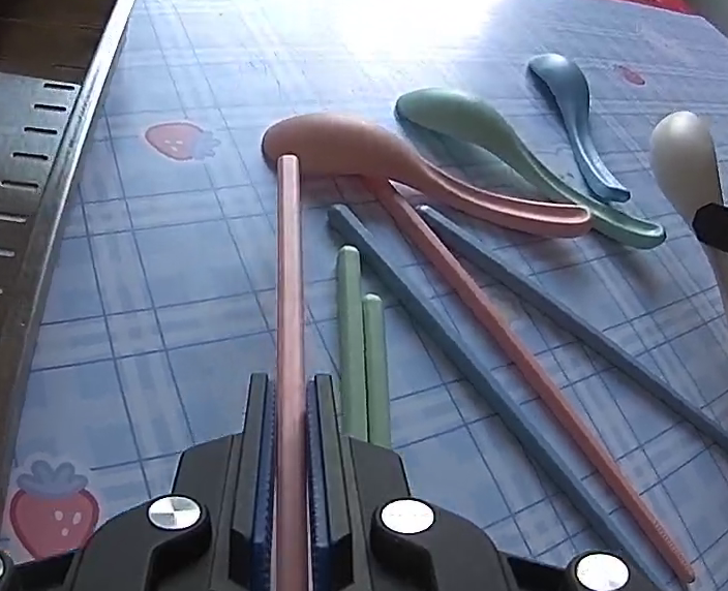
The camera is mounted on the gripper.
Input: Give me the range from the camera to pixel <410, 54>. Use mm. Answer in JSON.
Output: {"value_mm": 348}
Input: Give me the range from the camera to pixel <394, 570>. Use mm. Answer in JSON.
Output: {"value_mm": 79}
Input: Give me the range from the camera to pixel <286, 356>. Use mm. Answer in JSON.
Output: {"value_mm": 136}
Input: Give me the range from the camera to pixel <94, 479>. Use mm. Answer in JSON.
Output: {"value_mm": 158}
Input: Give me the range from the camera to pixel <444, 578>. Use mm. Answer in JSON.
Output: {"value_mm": 73}
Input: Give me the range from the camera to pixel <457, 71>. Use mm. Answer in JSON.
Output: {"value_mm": 352}
